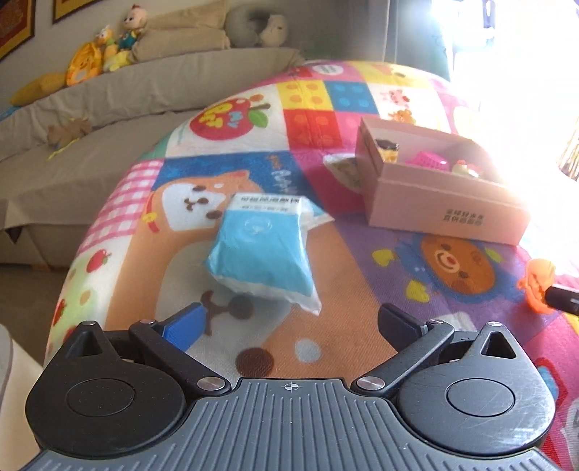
Input: the depth at the colourful cartoon mat at (x=326, y=231)? Answer in a sentence.
Output: The estimated depth of the colourful cartoon mat at (x=326, y=231) from the camera is 9.9 inches.
Input: Which one is deeper in the image, the point at (x=182, y=282) or the blue tissue pack at (x=259, y=249)? Answer in a sentence.
Output: For the blue tissue pack at (x=259, y=249) versus the point at (x=182, y=282), the deeper object is the point at (x=182, y=282).
Input: Work out how far the colourful cartoon mat at (x=326, y=231) is from the blue tissue pack at (x=259, y=249). Answer in a sentence.
Output: The colourful cartoon mat at (x=326, y=231) and the blue tissue pack at (x=259, y=249) sit about 4.0 inches from each other.
Input: Depth-wise, how much farther is the point at (x=448, y=94) than the point at (x=143, y=232)? Answer in a sentence.
Output: The point at (x=448, y=94) sits deeper in the scene than the point at (x=143, y=232), by 12.0 inches.
